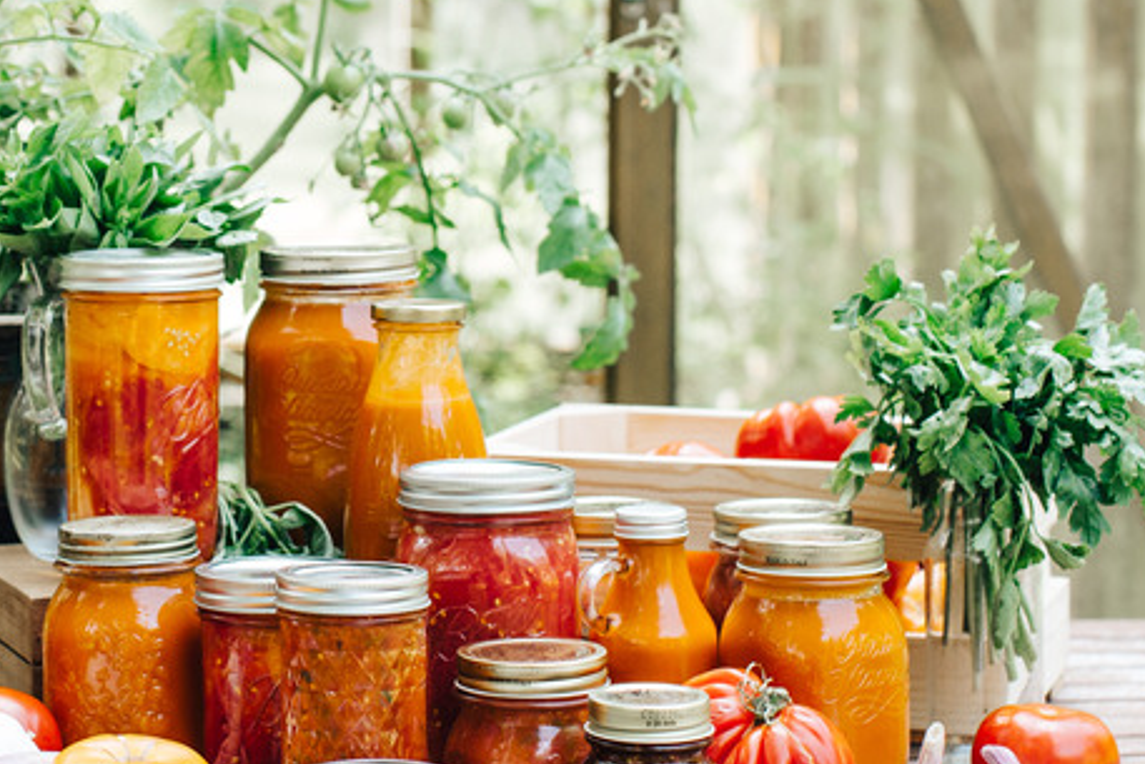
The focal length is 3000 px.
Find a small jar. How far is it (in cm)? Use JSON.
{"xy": [352, 667], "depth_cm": 152.5}
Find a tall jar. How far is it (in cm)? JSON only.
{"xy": [144, 384], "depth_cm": 169.4}
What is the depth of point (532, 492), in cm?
158.7
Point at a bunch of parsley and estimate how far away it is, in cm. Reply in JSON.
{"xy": [1010, 422], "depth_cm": 164.1}
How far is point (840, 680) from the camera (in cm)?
161.9
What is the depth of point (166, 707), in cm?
162.9
